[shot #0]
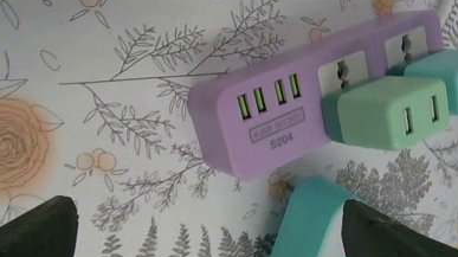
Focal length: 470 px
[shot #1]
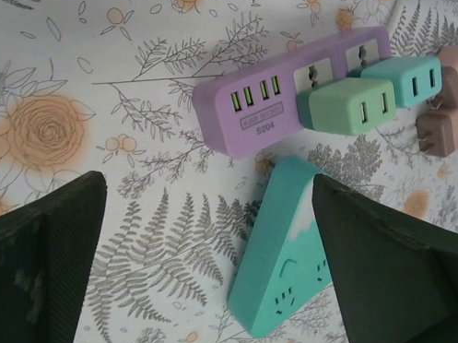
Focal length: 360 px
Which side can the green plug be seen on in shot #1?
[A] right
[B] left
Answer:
[A] right
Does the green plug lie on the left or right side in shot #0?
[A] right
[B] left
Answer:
[A] right
